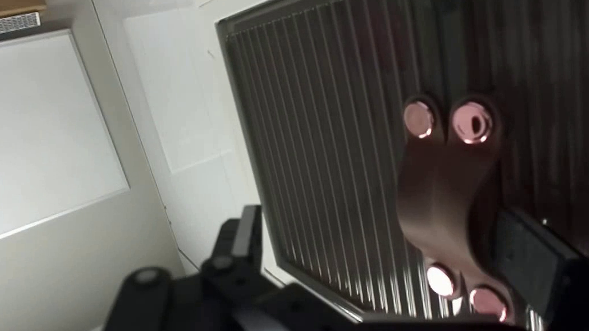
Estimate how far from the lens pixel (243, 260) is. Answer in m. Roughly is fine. Its depth is about 0.12 metres.
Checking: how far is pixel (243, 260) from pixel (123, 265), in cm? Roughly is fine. About 203 centimetres, straight-line.
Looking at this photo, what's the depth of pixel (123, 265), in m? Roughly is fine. The depth is 1.94 metres.
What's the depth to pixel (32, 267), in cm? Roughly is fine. Somewhere near 179 centimetres.
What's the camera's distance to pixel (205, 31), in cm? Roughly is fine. Its depth is about 32 centimetres.
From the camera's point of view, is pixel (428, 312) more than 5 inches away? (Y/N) Y
